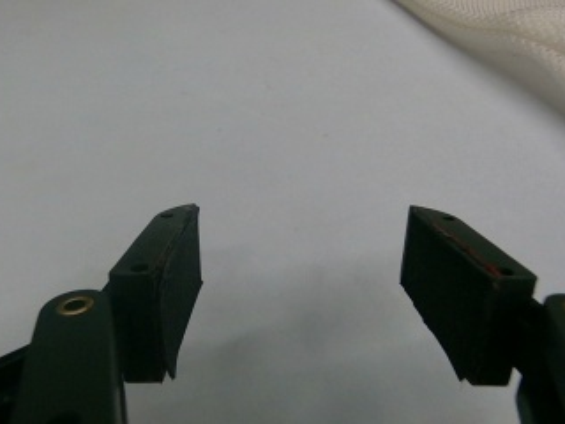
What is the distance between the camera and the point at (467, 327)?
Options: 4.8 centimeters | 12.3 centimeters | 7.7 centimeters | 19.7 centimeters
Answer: 7.7 centimeters
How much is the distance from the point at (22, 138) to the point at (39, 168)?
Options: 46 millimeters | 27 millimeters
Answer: 27 millimeters
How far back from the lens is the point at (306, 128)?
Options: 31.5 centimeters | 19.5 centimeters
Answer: 19.5 centimeters
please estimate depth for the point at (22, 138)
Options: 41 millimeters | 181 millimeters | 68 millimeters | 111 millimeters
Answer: 181 millimeters
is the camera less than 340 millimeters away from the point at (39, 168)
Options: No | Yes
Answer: Yes
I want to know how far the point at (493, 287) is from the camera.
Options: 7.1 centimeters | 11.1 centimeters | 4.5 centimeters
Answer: 7.1 centimeters
